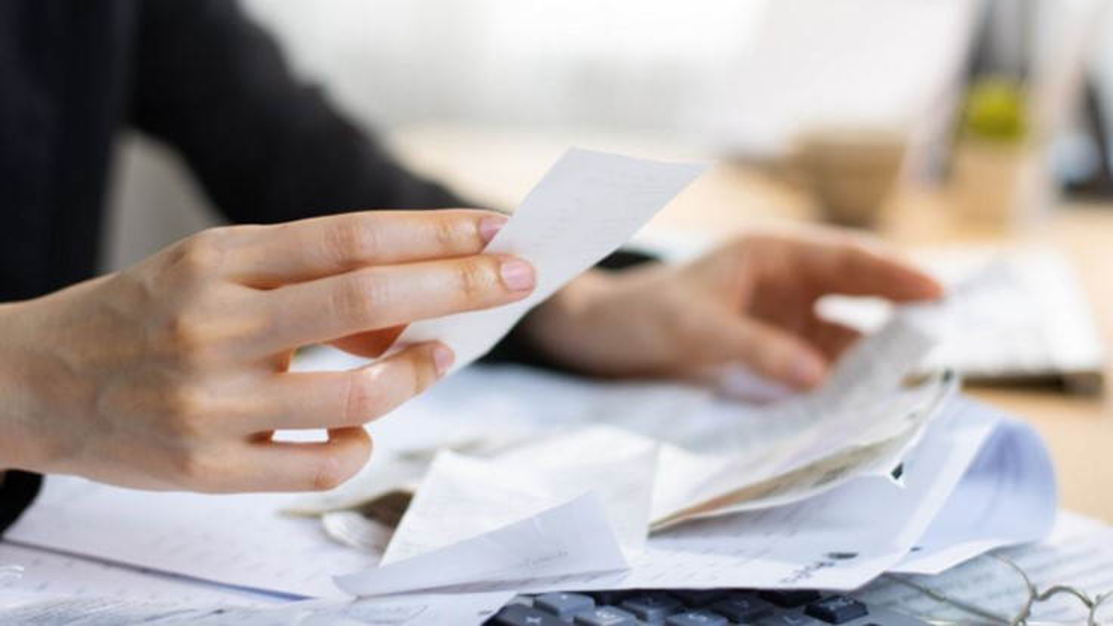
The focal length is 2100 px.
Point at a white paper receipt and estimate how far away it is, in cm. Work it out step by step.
Location: (563, 236)
Opposite edges: (399, 342), (708, 164)
Apparent size = √((708 - 399)² + (342 - 164)²) = 357 px
Real size ≈ 11.3 cm
Depth = focal length · real size / apparent size = 2100 · 11.3 / 357 = 66.5 cm
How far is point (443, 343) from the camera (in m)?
0.70
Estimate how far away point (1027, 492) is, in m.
0.74
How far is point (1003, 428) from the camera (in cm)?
74.9
